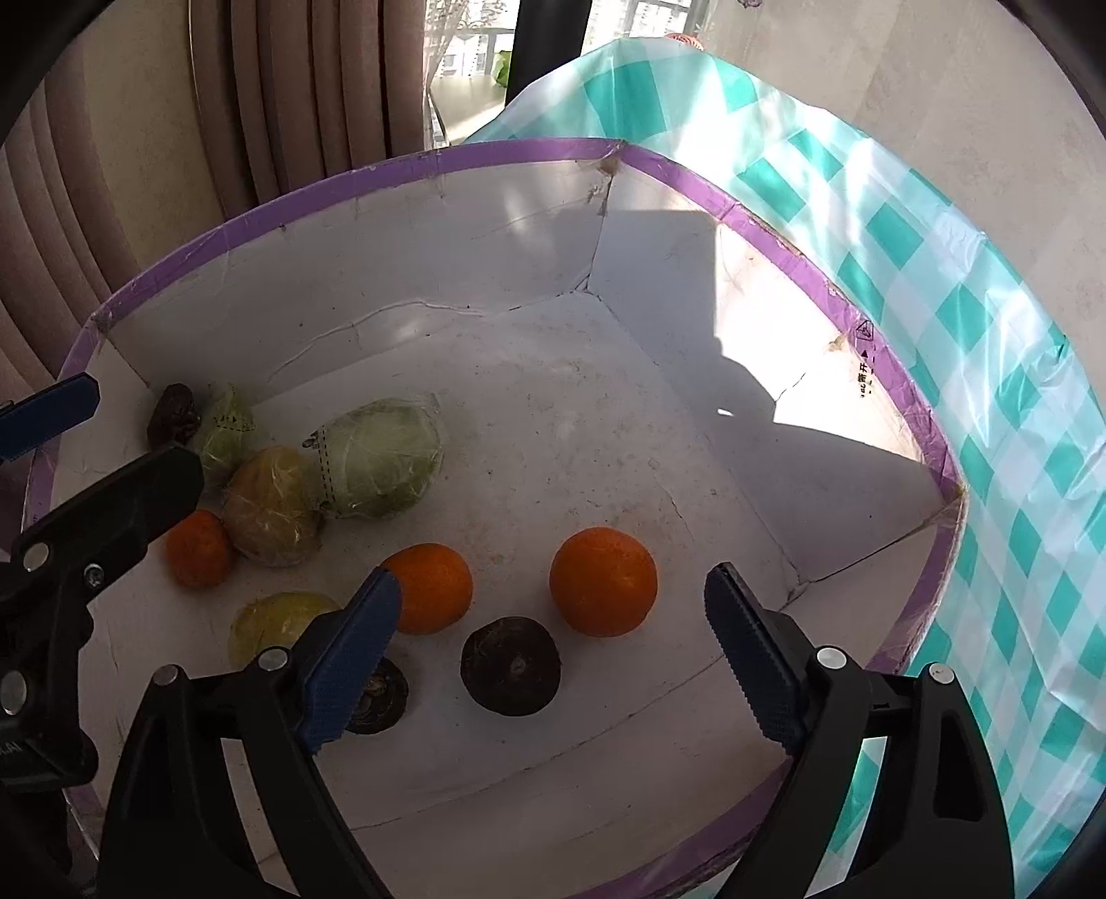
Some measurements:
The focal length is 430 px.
Estimate the orange at 601,572's real width, not how big it looks in the image.
[a] 44 millimeters [b] 89 millimeters
Answer: a
Between the orange at 601,572 and the green cabbage-like ball at 381,451, what's the distance?
[a] 172 millimeters [b] 100 millimeters
Answer: b
What's the depth to the green cabbage-like ball at 381,451?
[a] 245 millimeters [b] 165 millimeters
Answer: b
Estimate how far from the lens the orange at 601,572 is.
[a] 161 millimeters [b] 295 millimeters
Answer: a
